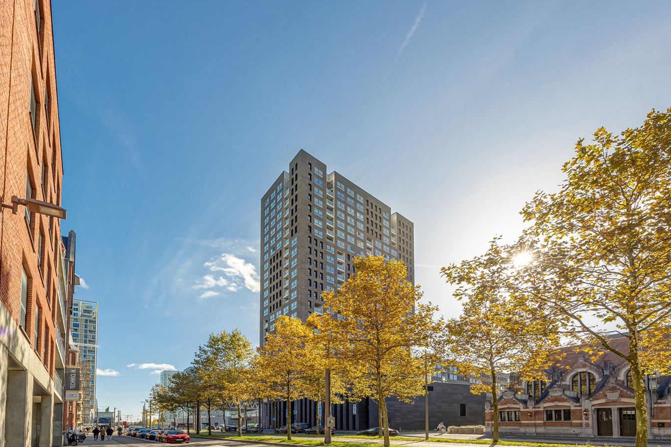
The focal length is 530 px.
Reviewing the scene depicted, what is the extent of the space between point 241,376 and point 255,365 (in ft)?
9.65

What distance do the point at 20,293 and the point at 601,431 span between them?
49.6 m

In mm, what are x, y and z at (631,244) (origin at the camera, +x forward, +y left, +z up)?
(16563, -8999, -652)

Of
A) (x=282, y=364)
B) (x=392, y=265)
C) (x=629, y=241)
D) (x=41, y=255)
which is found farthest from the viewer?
(x=282, y=364)

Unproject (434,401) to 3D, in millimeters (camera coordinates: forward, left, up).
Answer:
(78605, -14427, -26117)

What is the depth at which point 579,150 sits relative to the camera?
59.8ft

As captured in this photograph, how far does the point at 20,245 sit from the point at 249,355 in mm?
42248

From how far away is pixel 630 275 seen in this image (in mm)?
17419

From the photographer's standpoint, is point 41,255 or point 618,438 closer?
point 41,255

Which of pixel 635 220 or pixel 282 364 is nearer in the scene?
pixel 635 220

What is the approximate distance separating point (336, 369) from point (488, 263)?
58.2 feet

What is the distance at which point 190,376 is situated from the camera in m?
65.9

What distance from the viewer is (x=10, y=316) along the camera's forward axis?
1312 cm

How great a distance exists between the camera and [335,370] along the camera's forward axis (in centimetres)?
3567

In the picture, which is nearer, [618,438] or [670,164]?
[670,164]

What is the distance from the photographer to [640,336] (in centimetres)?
2006

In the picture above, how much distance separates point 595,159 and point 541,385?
43697mm

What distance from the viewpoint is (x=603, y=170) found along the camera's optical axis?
17.8 meters

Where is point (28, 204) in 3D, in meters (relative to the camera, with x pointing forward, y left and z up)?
(11.57, 6.81, 0.42)

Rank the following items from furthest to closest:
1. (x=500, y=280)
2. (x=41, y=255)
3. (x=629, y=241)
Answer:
(x=41, y=255) → (x=500, y=280) → (x=629, y=241)

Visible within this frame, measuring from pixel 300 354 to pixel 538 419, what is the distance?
27.5 meters

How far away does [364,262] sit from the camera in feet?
109

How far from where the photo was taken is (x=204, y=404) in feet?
216
